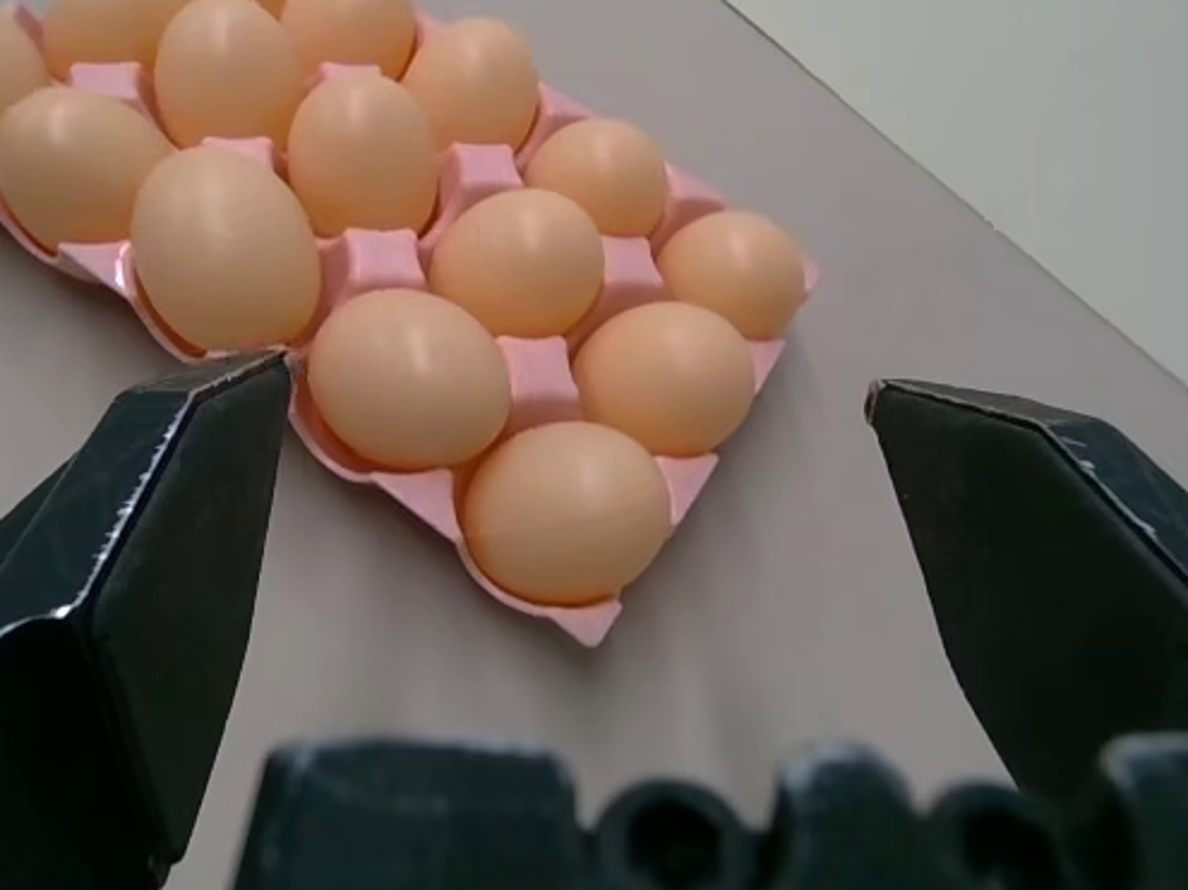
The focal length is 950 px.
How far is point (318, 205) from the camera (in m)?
0.236
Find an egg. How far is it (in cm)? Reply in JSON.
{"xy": [445, 413], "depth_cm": 19.7}
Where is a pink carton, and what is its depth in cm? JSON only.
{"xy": [358, 262], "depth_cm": 22.3}
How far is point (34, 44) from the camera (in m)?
0.254
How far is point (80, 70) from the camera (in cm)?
24.3
